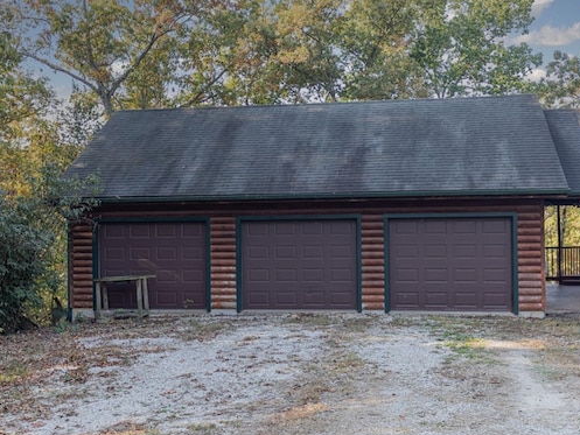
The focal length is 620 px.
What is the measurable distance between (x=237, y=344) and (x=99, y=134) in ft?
24.0

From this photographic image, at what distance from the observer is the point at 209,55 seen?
23594 millimetres

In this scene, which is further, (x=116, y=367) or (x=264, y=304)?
(x=264, y=304)

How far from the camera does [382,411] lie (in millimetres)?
5327

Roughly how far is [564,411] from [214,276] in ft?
25.1

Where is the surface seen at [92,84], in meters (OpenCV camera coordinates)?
(-7.24, -4.90, 23.10)

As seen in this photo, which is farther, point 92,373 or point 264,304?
point 264,304

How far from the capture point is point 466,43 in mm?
24038

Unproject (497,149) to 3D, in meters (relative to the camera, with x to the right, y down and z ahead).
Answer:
(3.90, -1.27, 11.47)

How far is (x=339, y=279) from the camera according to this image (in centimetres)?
1141

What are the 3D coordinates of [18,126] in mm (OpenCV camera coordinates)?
(-9306, -3122, 21637)

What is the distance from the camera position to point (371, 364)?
7201mm

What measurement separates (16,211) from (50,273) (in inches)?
48.5

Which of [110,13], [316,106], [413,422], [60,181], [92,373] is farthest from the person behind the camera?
[110,13]

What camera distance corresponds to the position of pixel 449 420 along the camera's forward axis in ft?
16.3

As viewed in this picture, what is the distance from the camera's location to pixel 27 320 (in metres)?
11.2

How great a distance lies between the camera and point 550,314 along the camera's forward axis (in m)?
10.8

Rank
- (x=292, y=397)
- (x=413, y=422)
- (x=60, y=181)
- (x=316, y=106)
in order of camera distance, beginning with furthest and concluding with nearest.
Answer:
(x=316, y=106) → (x=60, y=181) → (x=292, y=397) → (x=413, y=422)

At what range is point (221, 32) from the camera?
23253 mm

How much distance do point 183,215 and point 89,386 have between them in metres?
5.51

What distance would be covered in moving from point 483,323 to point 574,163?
3.90 metres

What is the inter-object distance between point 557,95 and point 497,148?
18.2 m
